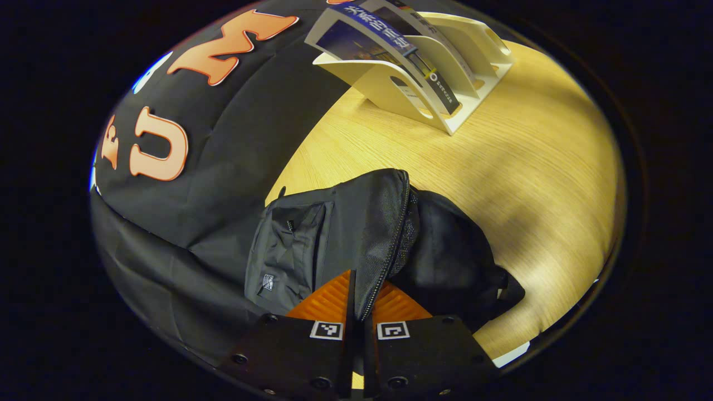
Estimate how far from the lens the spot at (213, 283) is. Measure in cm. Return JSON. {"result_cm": 59.7}
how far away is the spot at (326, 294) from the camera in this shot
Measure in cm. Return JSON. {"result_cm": 9.6}
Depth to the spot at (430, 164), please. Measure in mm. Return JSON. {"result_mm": 215}
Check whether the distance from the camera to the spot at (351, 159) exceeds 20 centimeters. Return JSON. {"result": true}
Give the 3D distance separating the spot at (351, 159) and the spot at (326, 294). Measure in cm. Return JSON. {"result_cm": 29.7}
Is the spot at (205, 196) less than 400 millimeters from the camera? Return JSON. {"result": false}
